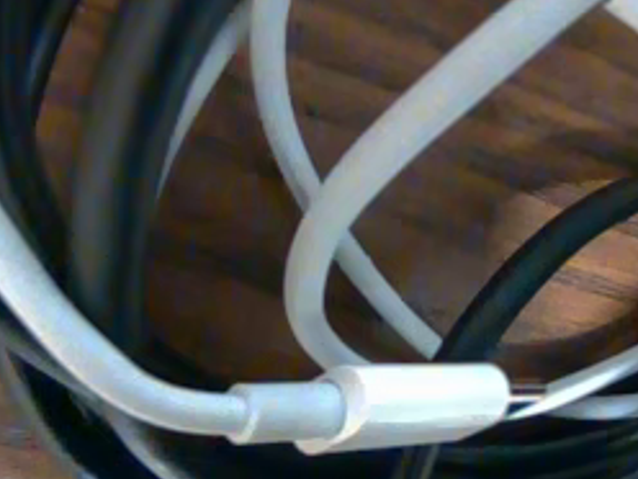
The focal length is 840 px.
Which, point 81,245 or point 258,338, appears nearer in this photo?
point 81,245

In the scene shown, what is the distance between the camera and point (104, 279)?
0.071 m

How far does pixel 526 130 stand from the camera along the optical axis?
0.309 feet

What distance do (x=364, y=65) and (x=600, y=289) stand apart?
0.134 ft

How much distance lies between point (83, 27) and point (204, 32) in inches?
0.57

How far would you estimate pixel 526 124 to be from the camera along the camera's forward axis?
0.094m

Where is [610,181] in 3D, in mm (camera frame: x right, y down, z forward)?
(35, -7, 98)

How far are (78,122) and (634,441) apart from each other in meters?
0.074

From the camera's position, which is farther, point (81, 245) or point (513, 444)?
point (513, 444)

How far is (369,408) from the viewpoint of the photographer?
77 mm

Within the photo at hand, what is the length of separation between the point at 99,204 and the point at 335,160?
0.028 meters

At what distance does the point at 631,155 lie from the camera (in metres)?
0.098

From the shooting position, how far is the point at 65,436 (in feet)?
0.261

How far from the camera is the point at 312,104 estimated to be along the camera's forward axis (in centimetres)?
8.7

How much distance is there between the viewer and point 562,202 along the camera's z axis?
0.318ft

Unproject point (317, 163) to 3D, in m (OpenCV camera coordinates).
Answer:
(0.000, -0.008, 0.088)

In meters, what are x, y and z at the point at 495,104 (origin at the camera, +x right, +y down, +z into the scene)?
(0.020, -0.015, 0.092)

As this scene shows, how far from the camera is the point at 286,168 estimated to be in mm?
83

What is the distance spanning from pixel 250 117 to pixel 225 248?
14 mm
